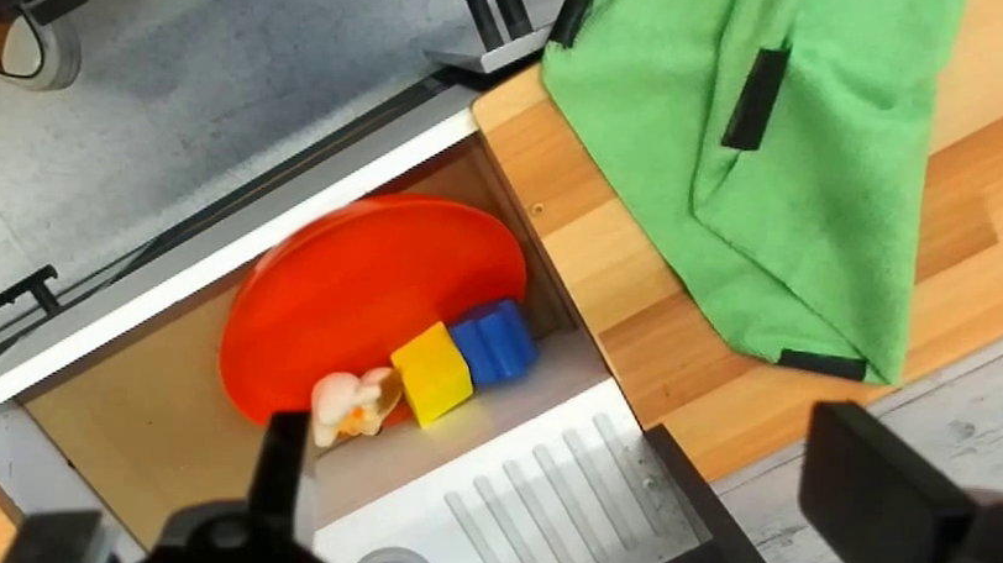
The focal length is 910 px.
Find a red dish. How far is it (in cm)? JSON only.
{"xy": [348, 288], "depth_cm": 51.9}
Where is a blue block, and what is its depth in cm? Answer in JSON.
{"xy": [493, 341], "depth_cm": 52.9}
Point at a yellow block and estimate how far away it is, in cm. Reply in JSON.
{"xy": [428, 374], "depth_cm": 54.9}
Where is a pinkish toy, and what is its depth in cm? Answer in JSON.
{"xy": [341, 406], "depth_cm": 53.6}
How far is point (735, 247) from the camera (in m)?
0.450
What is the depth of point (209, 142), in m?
1.017
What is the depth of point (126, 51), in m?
0.983
